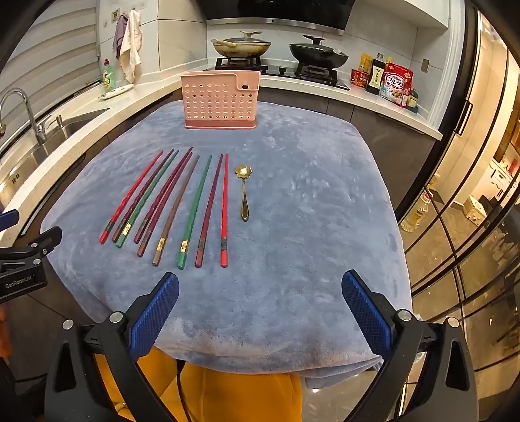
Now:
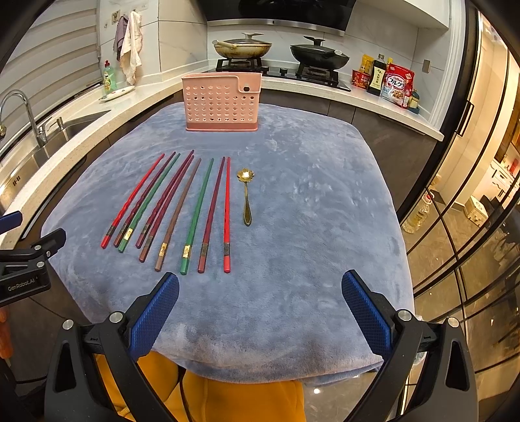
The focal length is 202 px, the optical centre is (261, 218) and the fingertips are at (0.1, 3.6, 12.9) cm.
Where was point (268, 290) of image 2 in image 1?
[264, 284]
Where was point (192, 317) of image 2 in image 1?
[188, 311]
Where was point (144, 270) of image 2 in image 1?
[140, 265]
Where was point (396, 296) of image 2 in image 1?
[393, 292]
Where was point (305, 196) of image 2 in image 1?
[302, 192]
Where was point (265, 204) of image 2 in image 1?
[262, 199]
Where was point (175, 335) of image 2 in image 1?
[172, 329]
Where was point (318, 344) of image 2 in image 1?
[314, 339]
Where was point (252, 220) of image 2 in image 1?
[249, 215]
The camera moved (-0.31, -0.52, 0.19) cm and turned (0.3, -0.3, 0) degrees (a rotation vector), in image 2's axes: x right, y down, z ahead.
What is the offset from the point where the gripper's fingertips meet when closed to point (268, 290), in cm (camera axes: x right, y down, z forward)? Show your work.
Match in image 1: (264, 284)
Lens distortion: small
Without the rotation = (264, 284) rotated by (-0.3, 0.3, 0) degrees = (265, 285)
Parallax in y = 285 - 290 = -5 px, too small to triangulate
Estimated depth: about 22.3 cm
Right of the camera: about 0.8 cm
Down from the camera: about 8.4 cm
From the fingertips = (right, down, depth) - fingertips = (0.8, 8.4, 22.3) - (0.1, 3.6, 12.9) = (0.7, 4.8, 9.4) cm
Between the fingers? no
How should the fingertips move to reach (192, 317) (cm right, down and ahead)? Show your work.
Match in image 1: (188, 311)
Lens distortion: too large to triangulate
Estimated depth: about 19.3 cm
Right of the camera: about -7.6 cm
Down from the camera: about 10.9 cm
From the fingertips = (right, down, depth) - fingertips = (-7.6, 10.9, 19.3) - (0.1, 3.6, 12.9) = (-7.7, 7.3, 6.4) cm
Between the fingers? no
